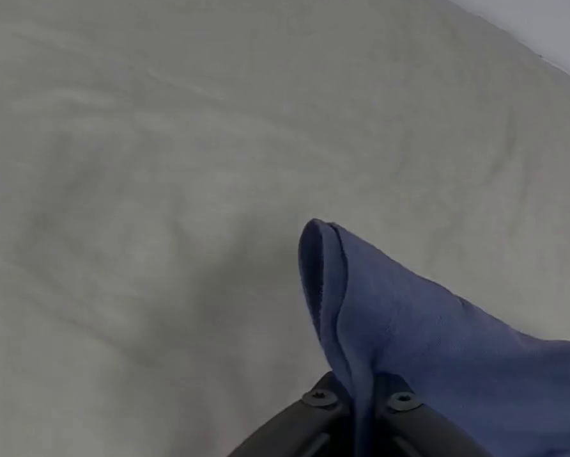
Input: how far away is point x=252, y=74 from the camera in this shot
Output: about 0.340 m
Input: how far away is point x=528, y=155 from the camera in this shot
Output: about 0.389 m
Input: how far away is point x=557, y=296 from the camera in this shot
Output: about 0.272 m
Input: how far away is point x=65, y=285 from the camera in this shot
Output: about 0.199 m
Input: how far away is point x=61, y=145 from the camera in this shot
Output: about 0.247 m
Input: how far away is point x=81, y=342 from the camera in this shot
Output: about 0.185 m
